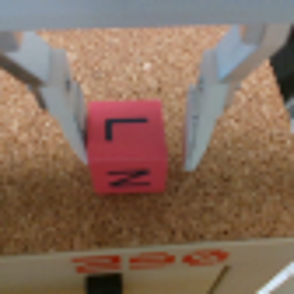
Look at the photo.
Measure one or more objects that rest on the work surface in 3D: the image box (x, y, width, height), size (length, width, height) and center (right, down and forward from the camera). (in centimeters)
1. red letter cube: [88, 102, 80, 90]; [4.3, 3.8, 2.4]; [-1.0, 0.1, 18.8] cm

